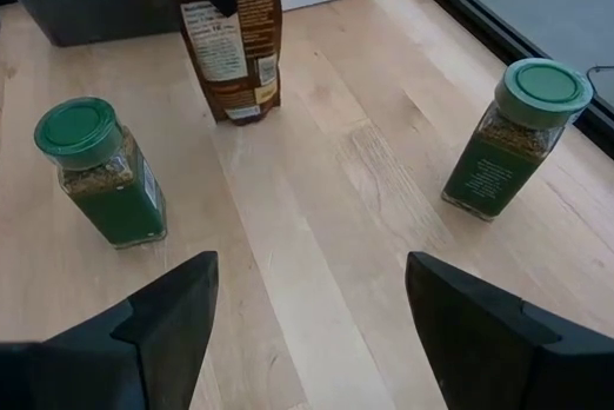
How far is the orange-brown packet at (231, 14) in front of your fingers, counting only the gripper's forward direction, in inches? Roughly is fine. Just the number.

8

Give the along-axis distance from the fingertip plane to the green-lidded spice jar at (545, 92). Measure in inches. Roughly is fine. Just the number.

5

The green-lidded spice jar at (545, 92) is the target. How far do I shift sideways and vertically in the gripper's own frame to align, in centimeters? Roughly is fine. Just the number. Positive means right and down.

[13, -4]

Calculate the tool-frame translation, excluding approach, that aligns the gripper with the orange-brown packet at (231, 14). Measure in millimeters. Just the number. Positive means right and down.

[-42, -83]

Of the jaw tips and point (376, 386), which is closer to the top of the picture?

the jaw tips

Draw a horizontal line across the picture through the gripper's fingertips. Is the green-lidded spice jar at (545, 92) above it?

yes

